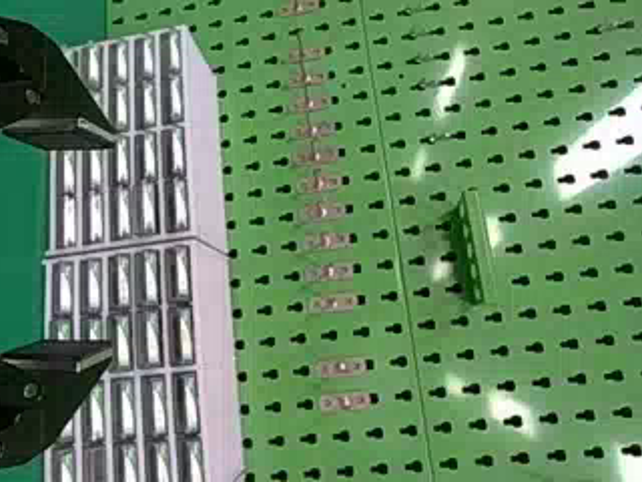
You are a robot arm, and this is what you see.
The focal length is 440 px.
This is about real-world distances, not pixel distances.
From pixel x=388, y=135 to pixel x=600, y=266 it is 15.0in.
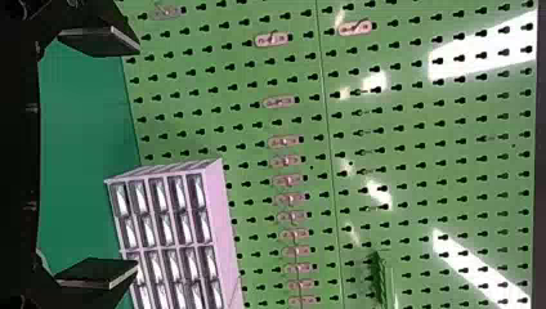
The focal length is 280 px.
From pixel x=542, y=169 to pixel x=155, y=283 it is 55.0in.
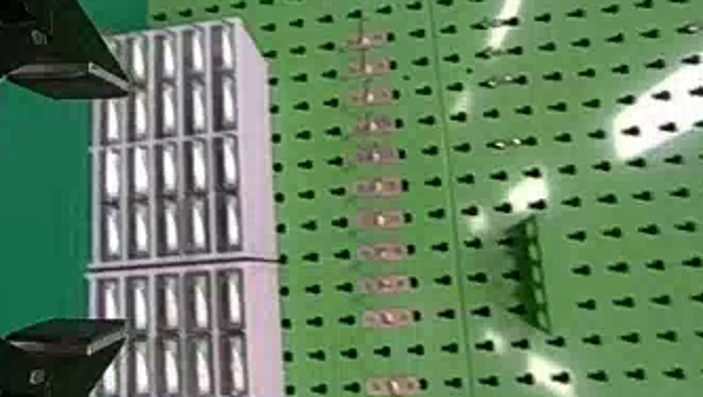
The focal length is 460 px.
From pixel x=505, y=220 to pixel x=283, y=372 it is 16.1in.
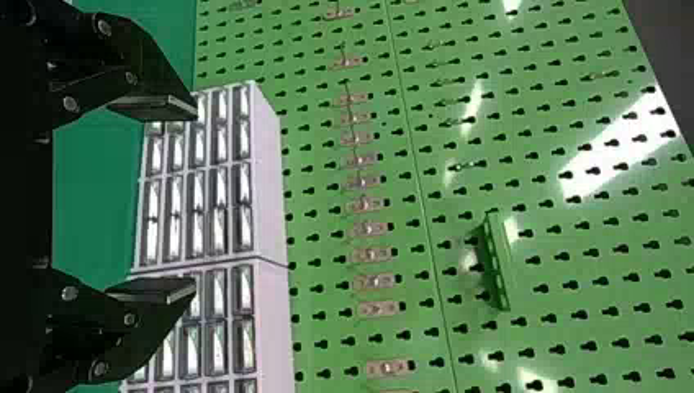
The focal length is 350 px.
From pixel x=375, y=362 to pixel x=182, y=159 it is 19.5in.
